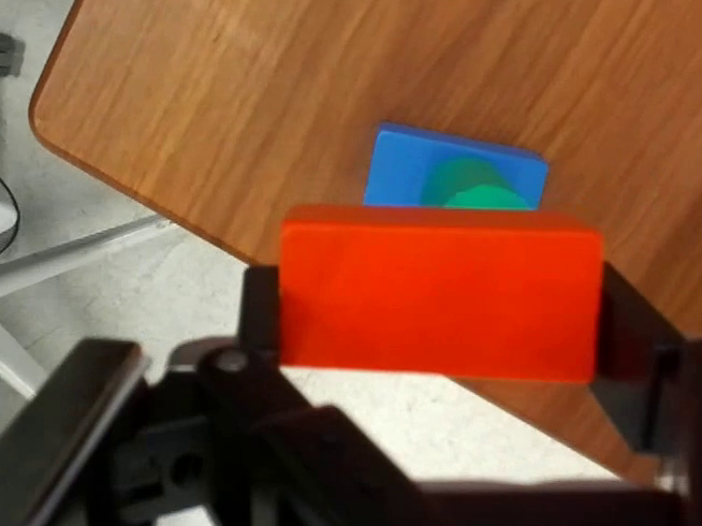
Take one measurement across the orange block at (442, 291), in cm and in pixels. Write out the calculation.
Actual size ≈ 6.0 cm
Endpoints: (280, 284), (599, 298)
Size in pixels = √((599 - 280)² + (298 - 284)²) = 319 px
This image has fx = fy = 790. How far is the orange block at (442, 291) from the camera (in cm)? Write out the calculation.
Depth = focal length × actual size / size in pixels = 790 × 6.0 / 319 = 14.9 cm
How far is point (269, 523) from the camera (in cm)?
9.7
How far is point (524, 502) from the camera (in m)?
0.094
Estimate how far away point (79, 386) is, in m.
0.111
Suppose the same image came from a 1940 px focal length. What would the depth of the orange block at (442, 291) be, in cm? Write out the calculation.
Depth = focal length × actual size / size in pixels = 1940 × 6.0 / 319 = 36.5 cm
